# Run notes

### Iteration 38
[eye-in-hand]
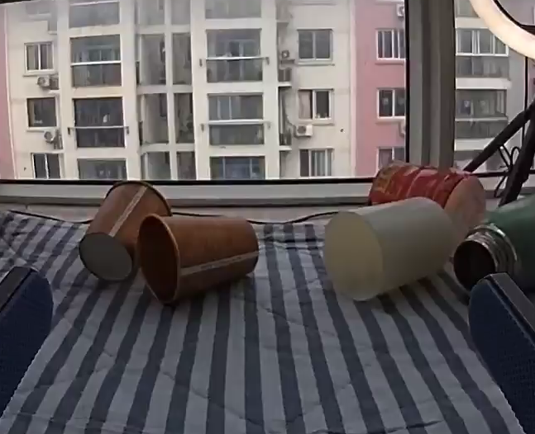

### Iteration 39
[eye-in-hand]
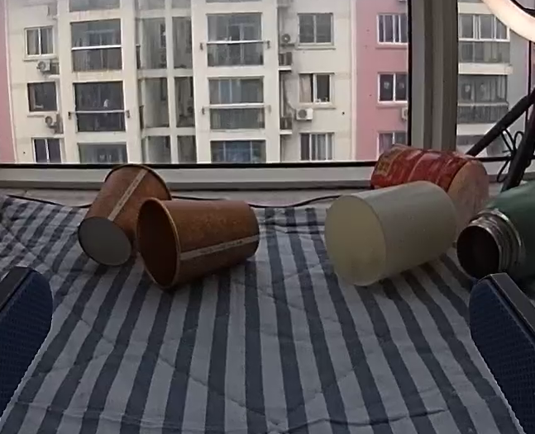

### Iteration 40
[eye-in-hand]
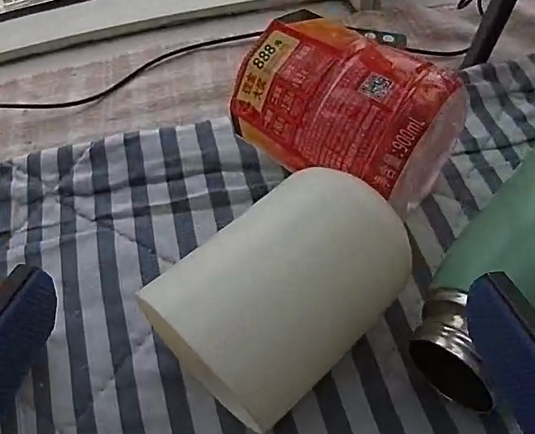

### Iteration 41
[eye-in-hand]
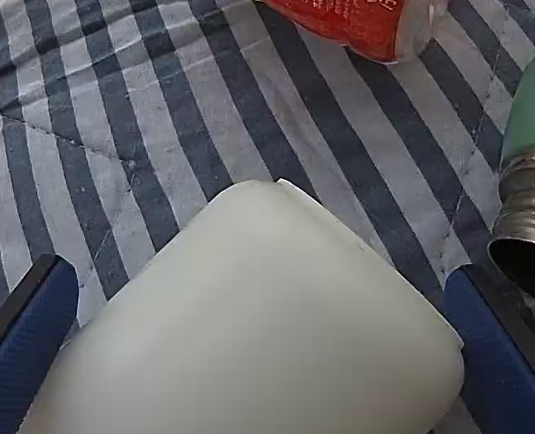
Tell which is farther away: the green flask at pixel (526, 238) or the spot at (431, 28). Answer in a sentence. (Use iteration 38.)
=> As for the green flask at pixel (526, 238) and the spot at (431, 28), the farther away is the spot at (431, 28).
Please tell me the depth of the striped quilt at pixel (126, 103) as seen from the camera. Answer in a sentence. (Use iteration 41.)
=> The estimated depth of the striped quilt at pixel (126, 103) from the camera is 17.2 cm.
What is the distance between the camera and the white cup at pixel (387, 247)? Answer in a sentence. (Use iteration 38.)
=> By my estimate, the white cup at pixel (387, 247) is 38.7 cm from the camera.
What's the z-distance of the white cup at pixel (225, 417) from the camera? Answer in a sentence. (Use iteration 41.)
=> The distance between the lens and the white cup at pixel (225, 417) is 9.0 cm.
